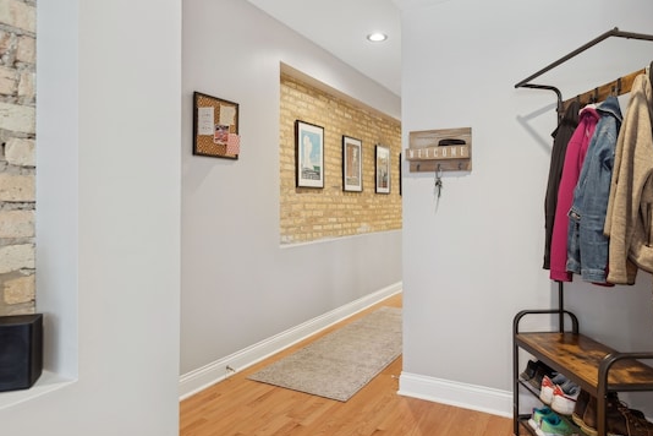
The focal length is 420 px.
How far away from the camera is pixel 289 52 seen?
3.55 m

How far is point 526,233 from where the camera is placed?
223 cm

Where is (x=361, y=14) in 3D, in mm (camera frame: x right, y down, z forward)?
(280, -1623, 3241)

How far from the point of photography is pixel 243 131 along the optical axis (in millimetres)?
3075

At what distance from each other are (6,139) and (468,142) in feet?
6.86

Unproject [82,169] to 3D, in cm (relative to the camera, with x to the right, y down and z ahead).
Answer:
(-60, -12, 106)

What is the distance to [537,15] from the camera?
2.19m

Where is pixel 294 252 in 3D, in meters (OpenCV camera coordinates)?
(-0.28, 0.30, 3.67)

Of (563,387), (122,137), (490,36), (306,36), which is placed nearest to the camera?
(122,137)

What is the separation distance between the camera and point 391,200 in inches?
235

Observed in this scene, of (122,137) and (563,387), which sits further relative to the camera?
(563,387)

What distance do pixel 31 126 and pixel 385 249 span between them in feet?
15.1

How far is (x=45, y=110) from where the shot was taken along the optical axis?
1100 millimetres

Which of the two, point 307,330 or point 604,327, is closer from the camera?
point 604,327

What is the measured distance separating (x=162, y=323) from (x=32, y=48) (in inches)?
32.3

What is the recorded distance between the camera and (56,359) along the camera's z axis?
1.11 metres

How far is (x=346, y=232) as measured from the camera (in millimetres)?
4773

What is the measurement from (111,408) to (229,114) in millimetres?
2124

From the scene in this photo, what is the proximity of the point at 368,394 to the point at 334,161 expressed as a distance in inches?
102

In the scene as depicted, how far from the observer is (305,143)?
403 cm

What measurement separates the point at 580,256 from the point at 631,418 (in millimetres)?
656

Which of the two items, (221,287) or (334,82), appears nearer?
(221,287)

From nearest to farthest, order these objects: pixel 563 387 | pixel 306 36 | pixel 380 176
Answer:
pixel 563 387 → pixel 306 36 → pixel 380 176
